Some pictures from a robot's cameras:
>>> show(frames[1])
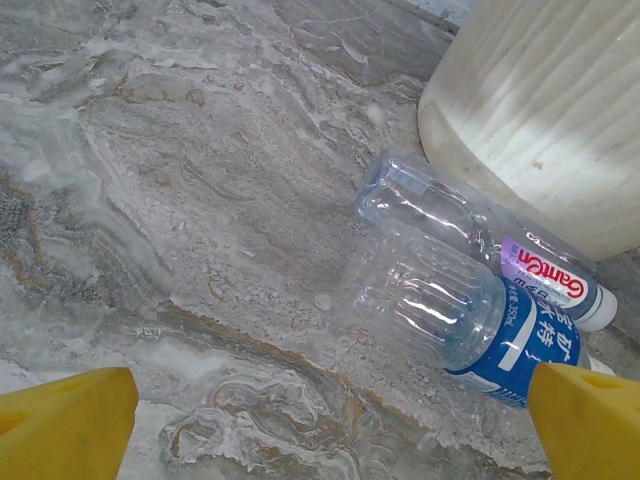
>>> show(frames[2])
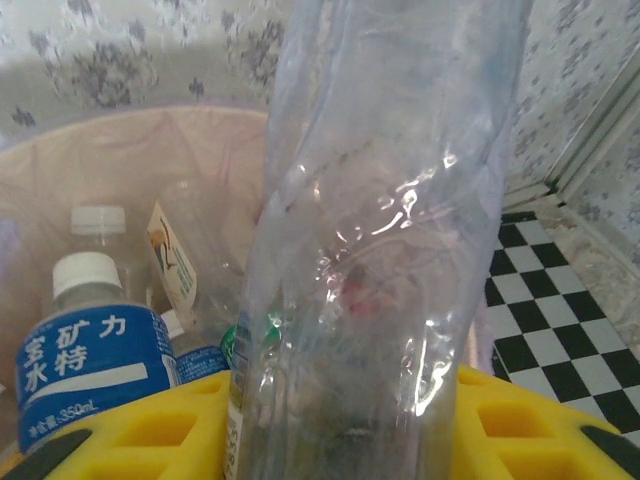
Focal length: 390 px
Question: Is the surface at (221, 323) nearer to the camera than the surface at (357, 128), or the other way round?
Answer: the surface at (357, 128)

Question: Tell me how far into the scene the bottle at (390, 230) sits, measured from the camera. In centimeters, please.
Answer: roughly 6.5 cm

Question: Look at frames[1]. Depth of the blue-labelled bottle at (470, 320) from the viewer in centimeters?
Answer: roughly 19.2 cm

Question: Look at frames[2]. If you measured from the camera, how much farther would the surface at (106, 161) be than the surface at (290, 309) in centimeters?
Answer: roughly 18.5 cm

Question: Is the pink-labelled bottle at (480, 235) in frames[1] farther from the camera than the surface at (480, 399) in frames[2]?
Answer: yes

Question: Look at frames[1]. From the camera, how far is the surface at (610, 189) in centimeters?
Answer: roughly 22.8 cm

